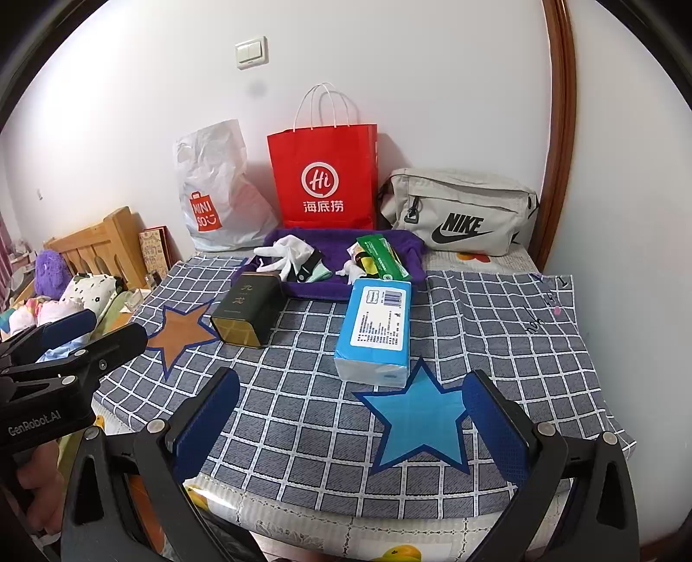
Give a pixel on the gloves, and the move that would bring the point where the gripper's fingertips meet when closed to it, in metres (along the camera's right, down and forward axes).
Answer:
[286,250], offset (-0.134, -0.125, 0.396)

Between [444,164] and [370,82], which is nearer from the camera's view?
[370,82]

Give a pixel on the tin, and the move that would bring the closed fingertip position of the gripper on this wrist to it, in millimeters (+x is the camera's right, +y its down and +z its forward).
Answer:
(247, 311), offset (-153, -11, 239)

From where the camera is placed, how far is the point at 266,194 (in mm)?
705

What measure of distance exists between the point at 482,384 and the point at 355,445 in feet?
0.776

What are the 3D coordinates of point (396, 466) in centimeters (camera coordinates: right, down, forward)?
(5.0, 19.0, 24.6)

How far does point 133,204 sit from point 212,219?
2.008 ft

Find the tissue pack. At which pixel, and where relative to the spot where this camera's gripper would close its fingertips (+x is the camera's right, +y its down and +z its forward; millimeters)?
(377, 328), offset (32, 8, 211)

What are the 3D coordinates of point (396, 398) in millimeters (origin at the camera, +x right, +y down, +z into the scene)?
(58, 133, 320)

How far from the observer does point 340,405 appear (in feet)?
1.027

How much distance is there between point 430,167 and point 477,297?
1.196 feet

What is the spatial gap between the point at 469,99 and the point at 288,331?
664 mm

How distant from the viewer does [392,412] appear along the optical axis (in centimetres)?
30.3

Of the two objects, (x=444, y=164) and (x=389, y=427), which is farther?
(x=444, y=164)

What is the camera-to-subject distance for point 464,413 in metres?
0.281

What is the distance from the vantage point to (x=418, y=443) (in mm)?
265

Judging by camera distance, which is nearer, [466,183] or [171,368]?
[171,368]

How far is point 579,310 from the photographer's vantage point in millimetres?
475

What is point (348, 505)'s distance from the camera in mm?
214

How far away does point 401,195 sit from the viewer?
1.857 ft
